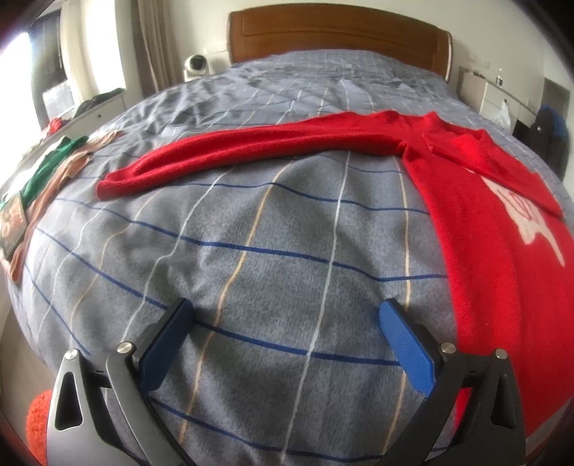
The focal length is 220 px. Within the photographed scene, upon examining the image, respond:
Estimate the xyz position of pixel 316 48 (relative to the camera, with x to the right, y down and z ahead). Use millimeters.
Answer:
(225, -1331, 1126)

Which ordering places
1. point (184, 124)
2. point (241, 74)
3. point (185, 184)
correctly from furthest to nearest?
1. point (241, 74)
2. point (184, 124)
3. point (185, 184)

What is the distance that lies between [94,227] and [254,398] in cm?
17.3

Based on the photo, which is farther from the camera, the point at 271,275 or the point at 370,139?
the point at 370,139

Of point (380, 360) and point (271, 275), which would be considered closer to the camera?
point (380, 360)

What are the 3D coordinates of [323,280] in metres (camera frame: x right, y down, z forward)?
(0.019, 0.020, 0.105)

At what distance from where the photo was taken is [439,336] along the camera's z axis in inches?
3.16

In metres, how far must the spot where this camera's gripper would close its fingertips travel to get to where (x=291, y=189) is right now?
0.072

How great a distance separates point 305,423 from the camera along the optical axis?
68mm

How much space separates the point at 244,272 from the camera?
109 mm

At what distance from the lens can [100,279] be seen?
0.105 meters

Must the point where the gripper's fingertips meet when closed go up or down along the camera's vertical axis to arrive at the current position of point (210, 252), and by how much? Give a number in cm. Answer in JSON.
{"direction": "up", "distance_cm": 2.7}

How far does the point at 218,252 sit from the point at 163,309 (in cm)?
4.3

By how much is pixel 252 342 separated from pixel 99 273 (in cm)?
11.3

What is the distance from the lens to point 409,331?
70mm

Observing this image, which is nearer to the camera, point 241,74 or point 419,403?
point 419,403

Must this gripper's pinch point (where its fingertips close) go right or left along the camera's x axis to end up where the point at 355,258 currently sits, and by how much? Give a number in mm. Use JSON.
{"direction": "right", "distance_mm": 37}

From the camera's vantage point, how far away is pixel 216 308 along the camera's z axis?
0.097 meters

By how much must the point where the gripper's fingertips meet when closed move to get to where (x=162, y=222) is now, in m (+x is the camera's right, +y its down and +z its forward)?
(-0.083, -0.046, 0.005)

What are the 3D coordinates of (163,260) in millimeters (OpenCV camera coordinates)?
(-70, 13, 114)

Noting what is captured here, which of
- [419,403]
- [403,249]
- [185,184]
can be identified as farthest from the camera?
[185,184]

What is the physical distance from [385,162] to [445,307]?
0.455ft

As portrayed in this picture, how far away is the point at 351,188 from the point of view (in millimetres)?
151

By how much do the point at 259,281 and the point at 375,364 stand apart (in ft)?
0.220

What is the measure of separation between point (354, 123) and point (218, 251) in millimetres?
243

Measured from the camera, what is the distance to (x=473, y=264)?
0.097 meters

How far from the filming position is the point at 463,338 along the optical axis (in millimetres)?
76
